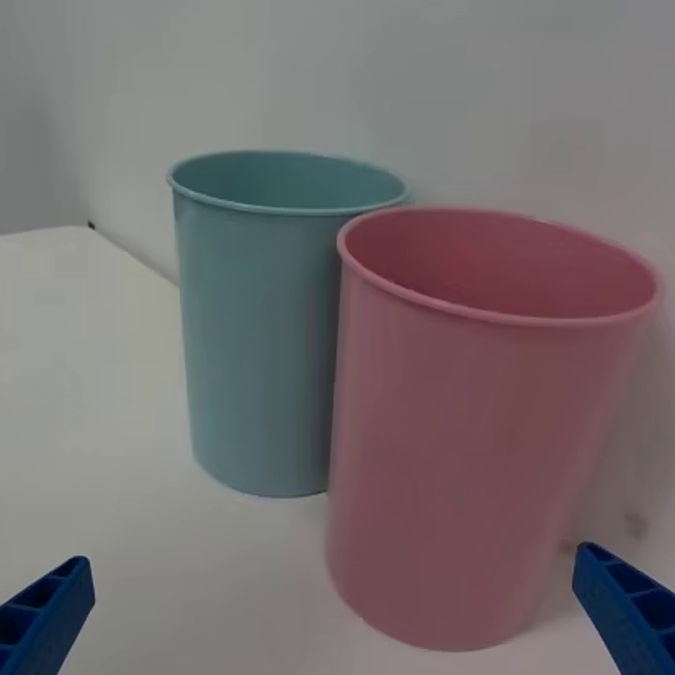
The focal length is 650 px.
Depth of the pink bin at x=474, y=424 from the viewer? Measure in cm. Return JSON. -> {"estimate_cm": 30.0}
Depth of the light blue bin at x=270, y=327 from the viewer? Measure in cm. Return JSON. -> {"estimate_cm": 41.0}
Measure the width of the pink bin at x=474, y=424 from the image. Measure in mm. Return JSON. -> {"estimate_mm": 145}
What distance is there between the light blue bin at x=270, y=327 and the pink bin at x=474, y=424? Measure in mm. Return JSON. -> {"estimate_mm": 162}
